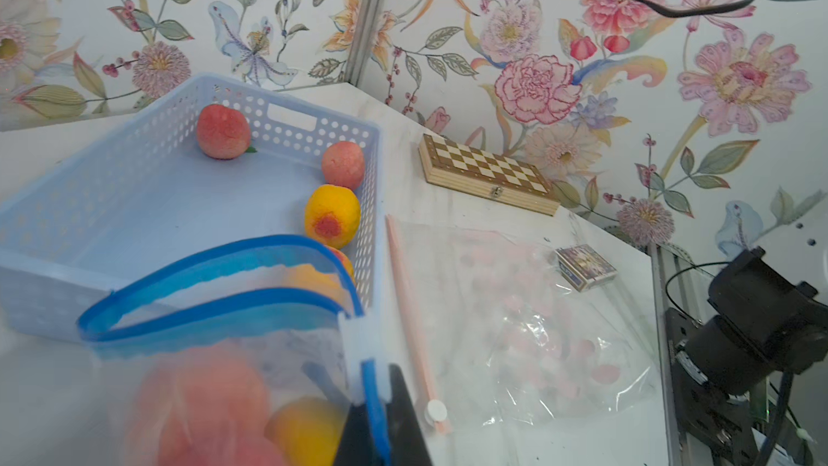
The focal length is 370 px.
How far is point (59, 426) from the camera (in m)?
0.22
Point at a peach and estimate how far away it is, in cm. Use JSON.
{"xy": [224, 130], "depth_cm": 44.5}
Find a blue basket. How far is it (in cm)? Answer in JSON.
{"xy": [140, 203], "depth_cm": 37.2}
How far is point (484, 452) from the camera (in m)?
0.28
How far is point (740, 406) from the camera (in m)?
0.39
